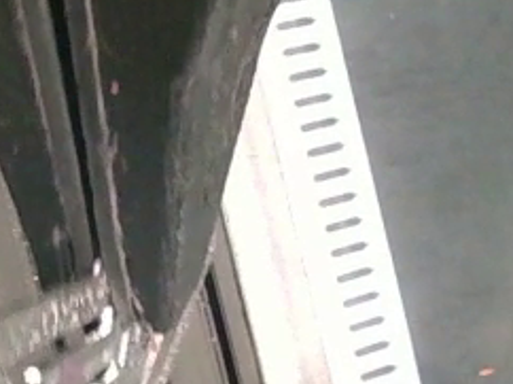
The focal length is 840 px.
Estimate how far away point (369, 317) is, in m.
0.363
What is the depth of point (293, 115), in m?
0.355
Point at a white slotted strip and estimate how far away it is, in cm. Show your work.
Position in the image: (304, 128)
Edge pixels: (237, 263), (382, 228)
Apparent size = √((382 − 237)² + (263 − 228)²) = 149 px
Actual size ≈ 6.7 cm
Distance from the camera = focal length × actual size ÷ apparent size = 840 × 6.7 ÷ 149 = 37.8 cm
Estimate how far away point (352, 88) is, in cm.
36.1
